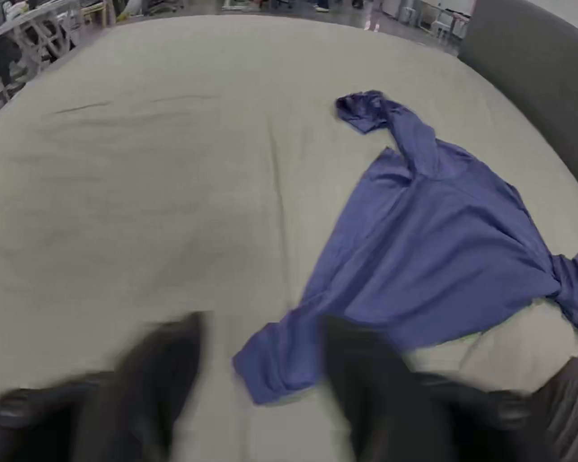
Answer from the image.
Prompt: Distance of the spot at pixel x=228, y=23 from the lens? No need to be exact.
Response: Maybe 79 cm.

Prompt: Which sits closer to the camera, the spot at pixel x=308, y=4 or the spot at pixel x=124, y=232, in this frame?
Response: Pretty sure it's the spot at pixel x=124, y=232.

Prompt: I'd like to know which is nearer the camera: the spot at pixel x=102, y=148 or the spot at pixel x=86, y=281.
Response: The nearer one is the spot at pixel x=86, y=281.

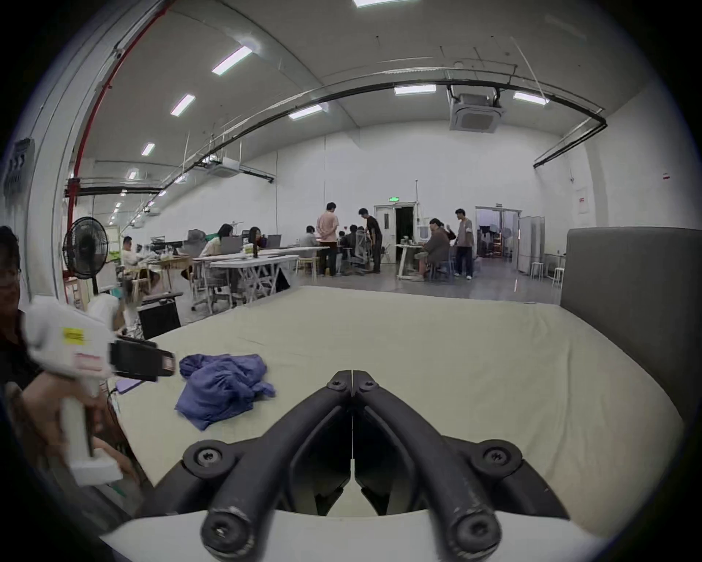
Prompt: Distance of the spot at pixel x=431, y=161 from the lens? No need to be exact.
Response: Maybe 601 cm.

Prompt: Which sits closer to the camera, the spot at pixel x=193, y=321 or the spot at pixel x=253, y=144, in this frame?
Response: Pretty sure it's the spot at pixel x=193, y=321.

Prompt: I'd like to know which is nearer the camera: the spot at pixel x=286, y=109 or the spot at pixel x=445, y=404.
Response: The nearer one is the spot at pixel x=445, y=404.

